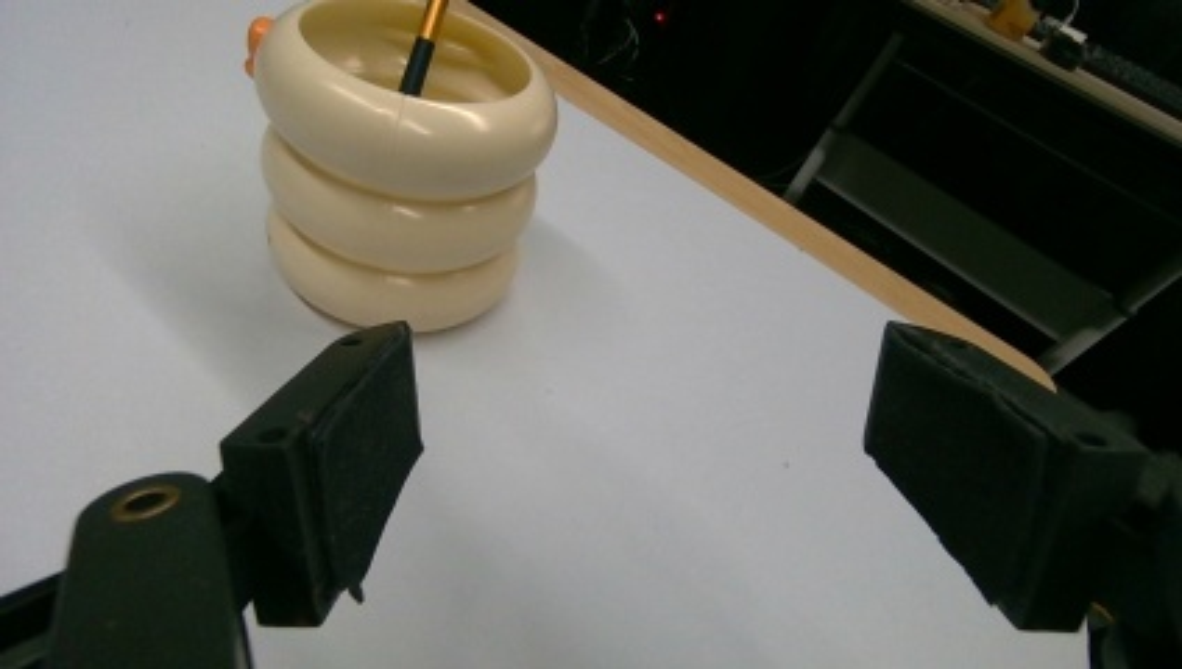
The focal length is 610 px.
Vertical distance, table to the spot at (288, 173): 0.06 meters.
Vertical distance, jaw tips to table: 0.11 meters.
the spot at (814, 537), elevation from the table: 0.00 meters.
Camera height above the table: 0.19 meters.
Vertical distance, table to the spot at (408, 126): 0.09 meters.
